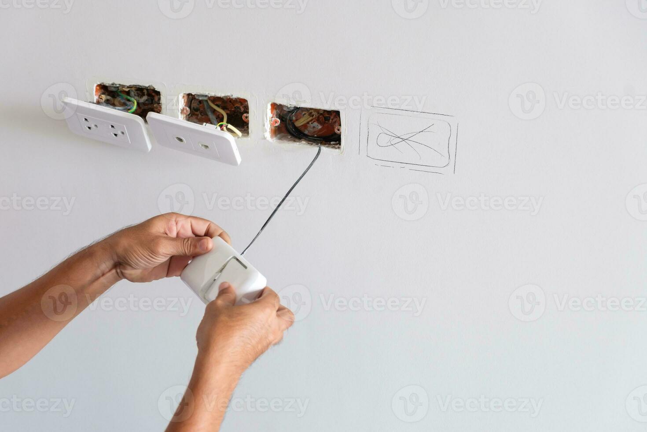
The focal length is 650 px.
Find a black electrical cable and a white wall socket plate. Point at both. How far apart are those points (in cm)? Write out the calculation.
Black electrical cable: at (284, 198), depth: about 83.8 cm
White wall socket plate: at (194, 139), depth: about 77.4 cm
Offset across the image: about 12.4 cm
Depth offset = 83.8 - 77.4 = 6.4 cm
Total distance = sqrt(offset across the image^2 + depth offset^2) = sqrt(12.4^2 + 6.4^2) = 14.0 cm
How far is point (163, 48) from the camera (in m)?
0.811
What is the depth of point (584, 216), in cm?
81.8
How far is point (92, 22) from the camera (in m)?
0.812
